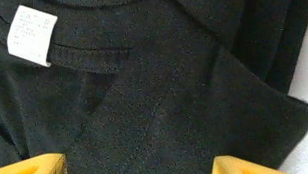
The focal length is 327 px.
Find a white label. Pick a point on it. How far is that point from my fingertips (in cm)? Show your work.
Where the fingertips would meet: at (140, 170), depth ~ 9.4 cm
White label: at (31, 34), depth ~ 17.4 cm
Ahead = object depth - fingertip depth = 17.4 - 9.4 = 8.0 cm
Right of the fingertips ~ -5.7 cm
Down from the fingertips ~ -4.4 cm
Total distance = sqrt(ahead**2 + right**2 + down**2) = sqrt(8.0**2 + (-5.7)**2 + (-4.4)**2) = 10.8 cm
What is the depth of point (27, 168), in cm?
8.1
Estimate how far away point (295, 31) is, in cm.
12.6
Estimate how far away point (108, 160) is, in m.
0.133
